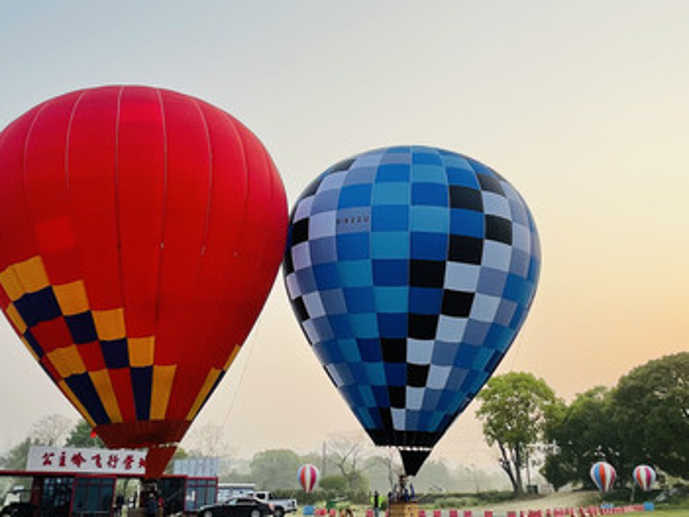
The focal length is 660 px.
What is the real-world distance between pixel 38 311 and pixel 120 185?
160 inches

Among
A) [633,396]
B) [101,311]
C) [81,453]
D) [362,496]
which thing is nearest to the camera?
[101,311]

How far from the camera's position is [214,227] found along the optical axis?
17.9m

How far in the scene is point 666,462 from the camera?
168ft

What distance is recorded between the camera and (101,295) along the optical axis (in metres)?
17.0

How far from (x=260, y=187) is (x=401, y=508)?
42.8ft

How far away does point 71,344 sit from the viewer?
17455mm

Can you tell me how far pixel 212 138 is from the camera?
18.4 m

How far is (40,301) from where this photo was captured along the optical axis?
57.2 feet

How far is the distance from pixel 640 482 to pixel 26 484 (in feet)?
129

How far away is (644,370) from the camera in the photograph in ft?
179

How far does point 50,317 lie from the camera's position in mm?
17444

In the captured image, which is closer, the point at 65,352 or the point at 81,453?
the point at 65,352

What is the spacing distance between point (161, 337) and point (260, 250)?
12.5 ft

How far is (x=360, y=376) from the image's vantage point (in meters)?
22.9

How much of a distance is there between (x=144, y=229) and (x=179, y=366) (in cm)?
384

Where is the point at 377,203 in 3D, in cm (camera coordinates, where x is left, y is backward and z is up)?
(-116, -2287, 193)

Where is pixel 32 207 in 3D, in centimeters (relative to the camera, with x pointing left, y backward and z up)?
(802, -1699, 132)

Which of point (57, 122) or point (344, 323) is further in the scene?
point (344, 323)

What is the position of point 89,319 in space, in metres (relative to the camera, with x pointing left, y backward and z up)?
(6.55, -17.09, -1.55)

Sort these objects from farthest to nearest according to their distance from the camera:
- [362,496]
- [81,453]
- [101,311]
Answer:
[362,496] > [81,453] > [101,311]

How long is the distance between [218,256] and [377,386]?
7.79 m

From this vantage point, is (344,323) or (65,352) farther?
(344,323)
